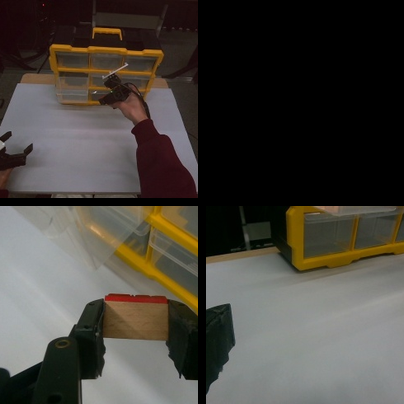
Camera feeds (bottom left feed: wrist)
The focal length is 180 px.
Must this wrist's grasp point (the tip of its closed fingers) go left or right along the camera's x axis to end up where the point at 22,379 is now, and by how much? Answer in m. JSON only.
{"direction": "left", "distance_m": 0.045}

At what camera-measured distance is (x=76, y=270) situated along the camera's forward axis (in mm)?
307

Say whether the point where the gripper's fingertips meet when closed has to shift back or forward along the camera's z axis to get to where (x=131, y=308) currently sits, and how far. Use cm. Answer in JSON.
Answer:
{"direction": "back", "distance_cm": 2.7}

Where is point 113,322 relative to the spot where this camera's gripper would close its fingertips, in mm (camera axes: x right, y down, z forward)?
(-13, 2, -24)

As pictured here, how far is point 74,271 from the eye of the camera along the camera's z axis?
307 millimetres

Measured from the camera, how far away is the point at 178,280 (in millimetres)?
235

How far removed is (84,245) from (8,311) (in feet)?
0.76

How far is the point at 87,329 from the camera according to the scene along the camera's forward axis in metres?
0.07

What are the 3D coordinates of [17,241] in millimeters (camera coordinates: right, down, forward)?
(-148, -116, 343)

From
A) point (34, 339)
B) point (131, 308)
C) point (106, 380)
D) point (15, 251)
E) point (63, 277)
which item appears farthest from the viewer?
point (15, 251)

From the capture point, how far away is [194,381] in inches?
9.06

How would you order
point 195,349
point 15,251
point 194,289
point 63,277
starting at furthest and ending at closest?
point 15,251 > point 63,277 > point 194,289 > point 195,349

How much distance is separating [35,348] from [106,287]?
14.2 cm

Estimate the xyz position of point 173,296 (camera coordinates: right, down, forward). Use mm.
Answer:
(114, -13, 267)

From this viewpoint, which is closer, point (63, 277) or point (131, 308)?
point (131, 308)

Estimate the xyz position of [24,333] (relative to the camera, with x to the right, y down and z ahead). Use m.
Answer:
(-0.113, 0.044, 0.289)

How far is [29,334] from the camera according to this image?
0.943ft

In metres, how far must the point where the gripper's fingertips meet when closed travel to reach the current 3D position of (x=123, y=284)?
0.18

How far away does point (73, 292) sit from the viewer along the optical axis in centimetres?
29.6

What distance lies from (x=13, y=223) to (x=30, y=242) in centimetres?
6.2

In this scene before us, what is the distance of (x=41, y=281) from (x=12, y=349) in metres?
0.12

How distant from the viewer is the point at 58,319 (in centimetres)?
28.7

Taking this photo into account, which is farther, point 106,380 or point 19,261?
point 19,261

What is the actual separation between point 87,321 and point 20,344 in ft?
0.81

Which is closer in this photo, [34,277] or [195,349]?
[195,349]

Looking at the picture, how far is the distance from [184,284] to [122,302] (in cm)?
18.4

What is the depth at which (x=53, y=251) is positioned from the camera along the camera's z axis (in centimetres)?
32.5
